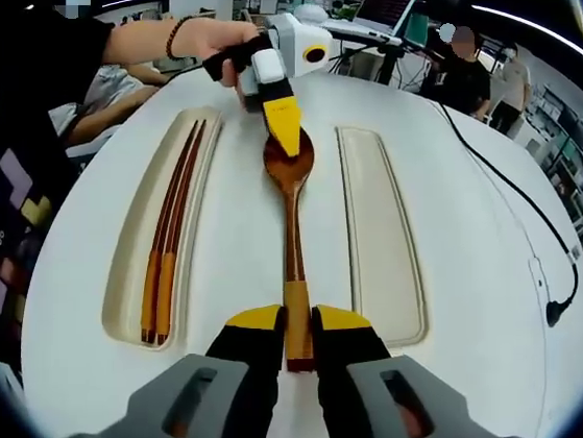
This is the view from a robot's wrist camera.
The spot at (x=447, y=143) has a depth from the camera of 28 cm.
Of the spot at (x=321, y=127) and the spot at (x=200, y=247), the more remote from the camera is the spot at (x=321, y=127).
The distance of the spot at (x=161, y=225) from the spot at (x=321, y=127) is about 20 cm.
The spot at (x=426, y=365) is at a depth of 10 cm.
The depth of the spot at (x=366, y=219) is 17 cm.
The direct distance between the spot at (x=447, y=143) and the spot at (x=434, y=220) works out to 20 cm.
The direct distance between the spot at (x=426, y=365) and the spot at (x=366, y=219) works out to 12 cm.
Of the spot at (x=434, y=220) and the spot at (x=161, y=225), the shallower in depth is the spot at (x=161, y=225).
